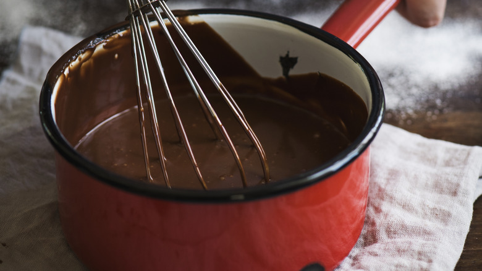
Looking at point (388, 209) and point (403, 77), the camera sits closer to point (388, 209).
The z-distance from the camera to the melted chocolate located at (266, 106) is 15.8 in.
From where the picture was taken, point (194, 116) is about 15.3 in away.
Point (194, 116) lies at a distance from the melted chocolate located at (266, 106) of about 1.4 in.
